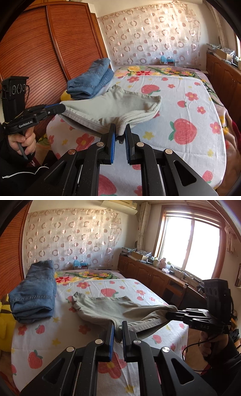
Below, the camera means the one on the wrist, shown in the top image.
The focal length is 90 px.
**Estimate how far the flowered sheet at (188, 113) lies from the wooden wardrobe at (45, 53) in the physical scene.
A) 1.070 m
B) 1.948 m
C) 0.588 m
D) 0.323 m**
A

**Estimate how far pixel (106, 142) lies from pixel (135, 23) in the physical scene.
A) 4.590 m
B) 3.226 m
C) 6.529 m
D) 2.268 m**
D

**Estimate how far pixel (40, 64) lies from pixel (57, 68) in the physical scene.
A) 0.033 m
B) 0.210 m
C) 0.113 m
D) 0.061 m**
B

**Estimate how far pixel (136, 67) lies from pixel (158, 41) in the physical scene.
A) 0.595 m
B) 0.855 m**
B

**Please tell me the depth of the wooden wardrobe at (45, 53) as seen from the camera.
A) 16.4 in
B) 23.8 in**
B

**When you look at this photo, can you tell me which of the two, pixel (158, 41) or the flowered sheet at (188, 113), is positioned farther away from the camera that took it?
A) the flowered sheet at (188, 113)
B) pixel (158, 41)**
B

